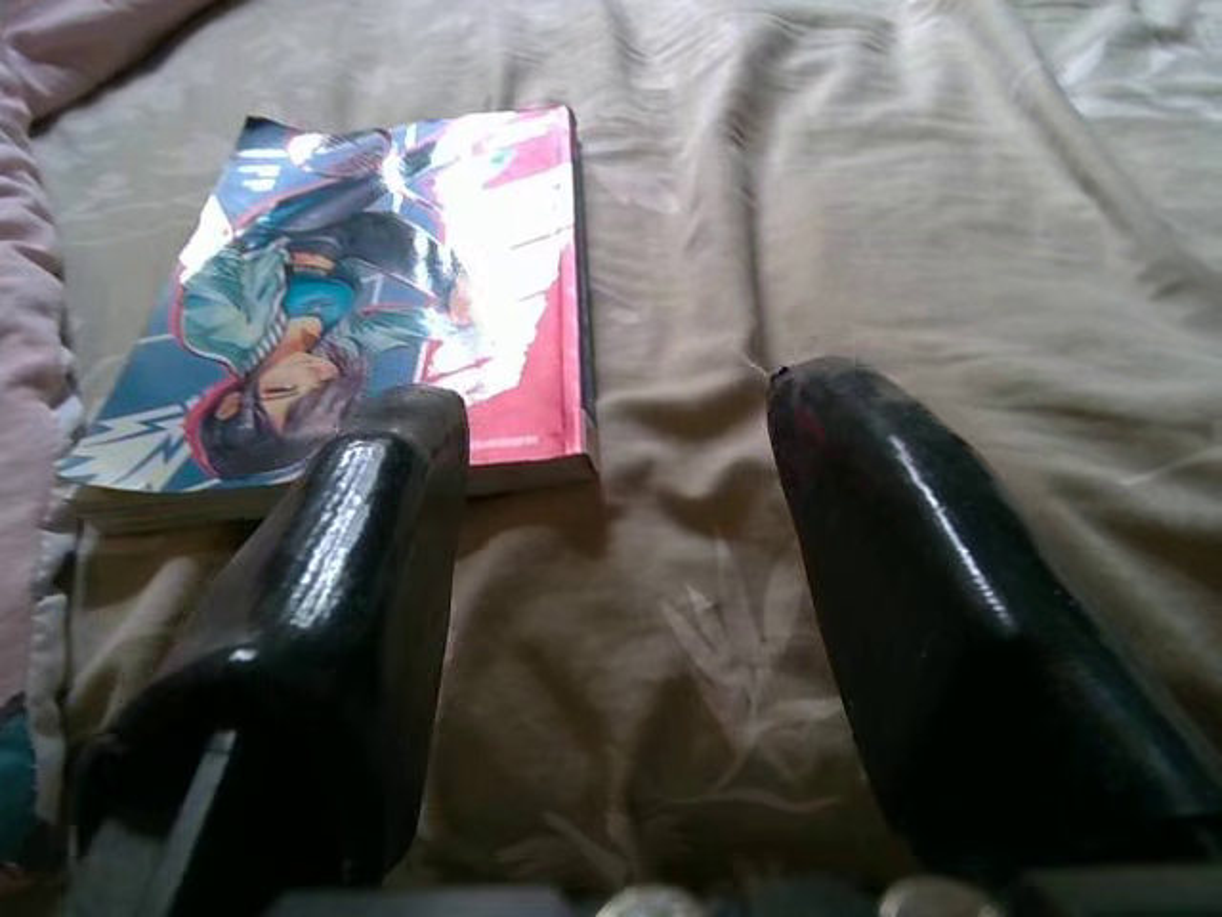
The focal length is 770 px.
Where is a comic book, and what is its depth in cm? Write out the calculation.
Pixel: (354, 266)
Endpoints: (147, 326), (586, 297)
Apparent size = √((586 − 147)² + (326 − 297)²) = 440 px
True size ≈ 15.1 cm
Depth = focal length × true size / apparent size = 770 × 15.1 / 440 = 26.4 cm
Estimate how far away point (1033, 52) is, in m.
0.38
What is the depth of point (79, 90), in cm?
40.8
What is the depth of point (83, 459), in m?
0.23
